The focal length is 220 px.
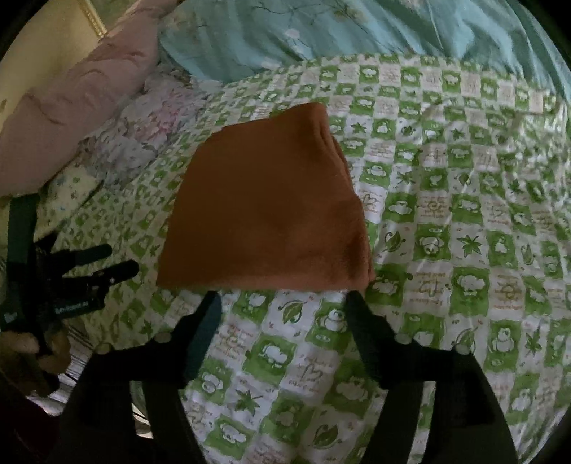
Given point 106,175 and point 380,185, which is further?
point 106,175

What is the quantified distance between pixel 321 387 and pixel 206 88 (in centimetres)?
73.3

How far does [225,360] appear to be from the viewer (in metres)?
0.19

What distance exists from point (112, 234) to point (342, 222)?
49.2 centimetres

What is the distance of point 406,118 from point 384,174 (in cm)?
13.3

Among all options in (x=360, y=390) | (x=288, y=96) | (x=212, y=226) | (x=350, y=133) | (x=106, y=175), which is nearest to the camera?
(x=360, y=390)

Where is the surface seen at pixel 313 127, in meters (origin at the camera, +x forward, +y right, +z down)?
(0.275, 0.038, -0.141)

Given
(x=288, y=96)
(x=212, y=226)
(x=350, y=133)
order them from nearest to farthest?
(x=212, y=226), (x=350, y=133), (x=288, y=96)

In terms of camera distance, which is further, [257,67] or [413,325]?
[257,67]

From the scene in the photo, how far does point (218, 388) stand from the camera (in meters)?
0.17

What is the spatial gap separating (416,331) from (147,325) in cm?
31.2

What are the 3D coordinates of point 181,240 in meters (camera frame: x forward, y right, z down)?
(0.257, -0.129, 0.010)

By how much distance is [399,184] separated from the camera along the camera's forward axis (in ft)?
0.84

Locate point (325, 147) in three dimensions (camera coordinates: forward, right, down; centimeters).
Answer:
(24.9, 4.8, -10.0)

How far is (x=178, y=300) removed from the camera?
0.823ft

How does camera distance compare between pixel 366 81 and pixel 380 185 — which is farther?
pixel 366 81

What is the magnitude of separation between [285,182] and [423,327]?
0.660 feet

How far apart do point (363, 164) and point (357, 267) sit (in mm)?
165

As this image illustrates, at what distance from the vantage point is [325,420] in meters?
0.13

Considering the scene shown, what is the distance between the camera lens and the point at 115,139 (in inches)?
18.35

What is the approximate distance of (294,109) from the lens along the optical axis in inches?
12.58

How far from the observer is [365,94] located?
331mm

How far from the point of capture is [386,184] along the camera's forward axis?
0.26 m
